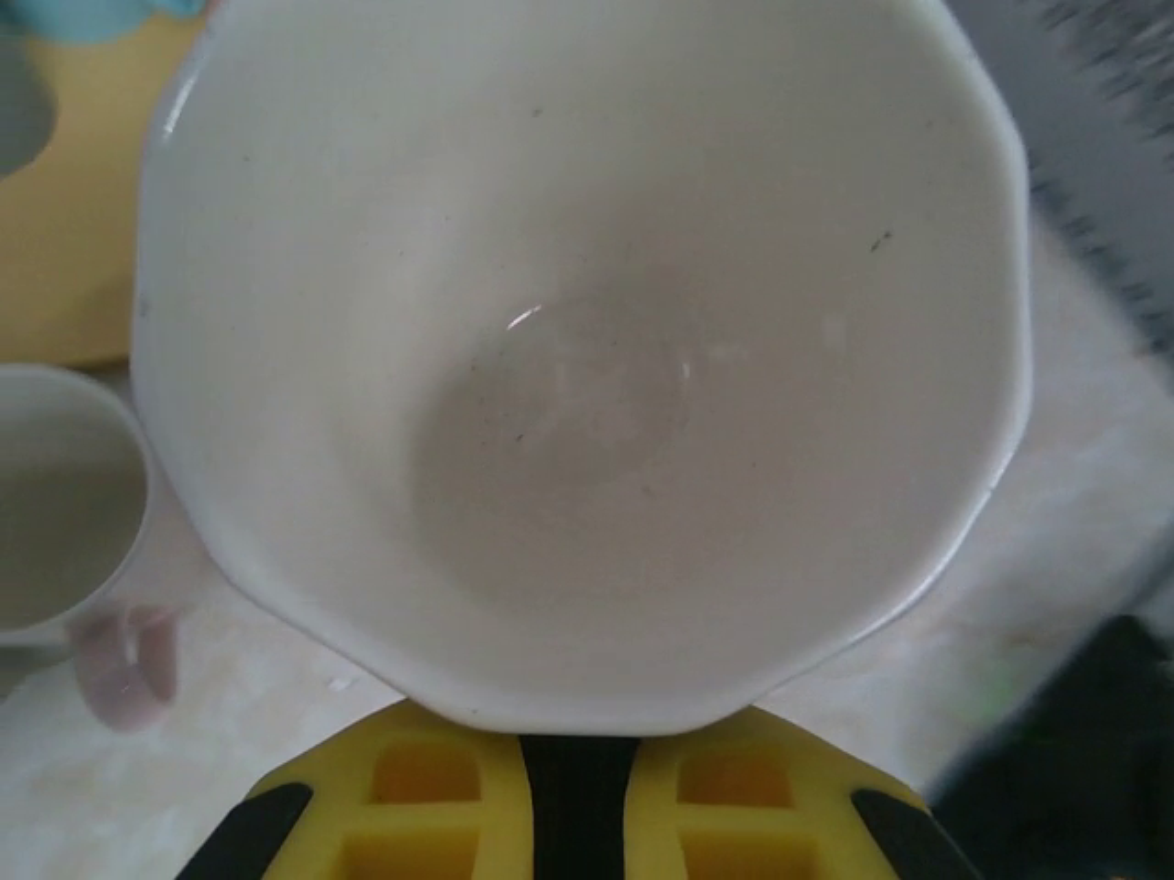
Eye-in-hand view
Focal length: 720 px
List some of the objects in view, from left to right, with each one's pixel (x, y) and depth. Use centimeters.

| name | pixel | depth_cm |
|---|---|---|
| yellow round tray | [68, 217] | 33.1 |
| white mug | [92, 532] | 29.2 |
| gray patterned cloth | [1088, 85] | 45.6 |

